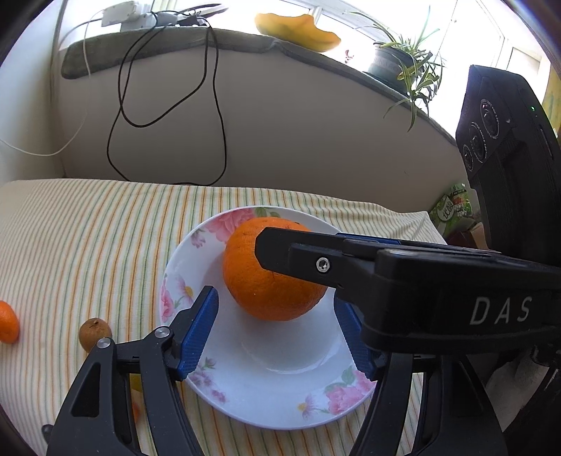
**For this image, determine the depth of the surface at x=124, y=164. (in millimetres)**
359 mm

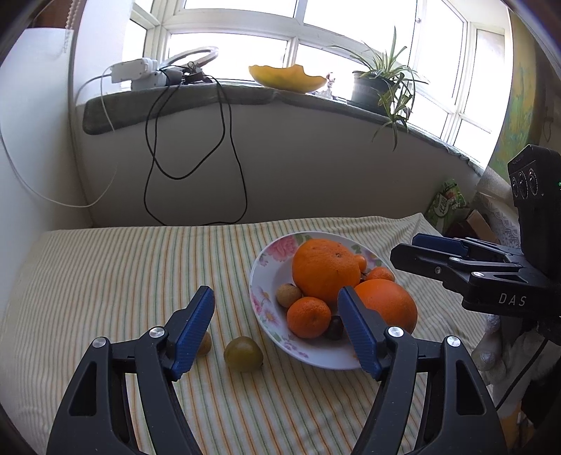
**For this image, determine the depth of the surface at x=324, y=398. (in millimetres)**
145 mm

